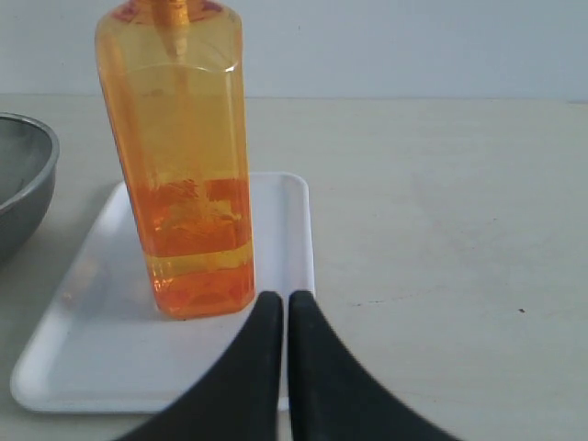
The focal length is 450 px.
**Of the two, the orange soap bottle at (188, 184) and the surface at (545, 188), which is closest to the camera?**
The orange soap bottle at (188, 184), it seems.

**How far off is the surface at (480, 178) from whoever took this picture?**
That's 48.9 cm.

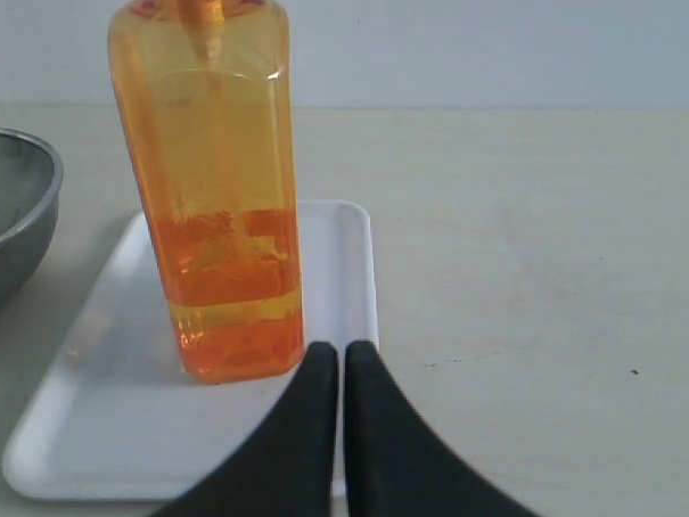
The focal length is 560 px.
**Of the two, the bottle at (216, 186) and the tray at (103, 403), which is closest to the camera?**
The bottle, it seems.

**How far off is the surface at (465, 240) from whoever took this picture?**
That's 45.0 cm.

